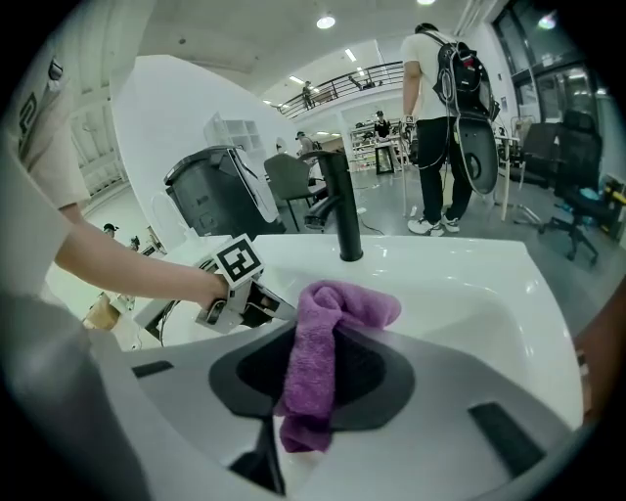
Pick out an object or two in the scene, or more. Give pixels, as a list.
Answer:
- cloth (319, 367)
- backpack (465, 76)

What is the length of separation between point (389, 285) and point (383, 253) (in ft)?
0.257

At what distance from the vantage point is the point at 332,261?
1.008 ft

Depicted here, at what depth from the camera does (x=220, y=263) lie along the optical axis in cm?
19.7

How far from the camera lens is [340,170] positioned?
0.225 m

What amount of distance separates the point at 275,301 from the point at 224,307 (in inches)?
3.32

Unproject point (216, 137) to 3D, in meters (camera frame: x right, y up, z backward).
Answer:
(-1.323, 1.510, -1.525)

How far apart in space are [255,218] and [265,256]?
87.7 cm

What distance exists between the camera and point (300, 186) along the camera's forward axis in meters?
1.175

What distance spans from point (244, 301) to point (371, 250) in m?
0.256

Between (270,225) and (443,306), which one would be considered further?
(270,225)

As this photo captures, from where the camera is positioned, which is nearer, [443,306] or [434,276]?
[443,306]

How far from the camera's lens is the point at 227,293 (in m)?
0.212

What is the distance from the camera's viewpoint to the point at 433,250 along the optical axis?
0.232 metres

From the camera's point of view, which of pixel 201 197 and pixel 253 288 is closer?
pixel 253 288

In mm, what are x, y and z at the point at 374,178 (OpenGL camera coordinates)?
(1261, 1429, -2766)

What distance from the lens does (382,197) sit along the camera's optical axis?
1794mm

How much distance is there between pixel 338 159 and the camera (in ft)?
0.717
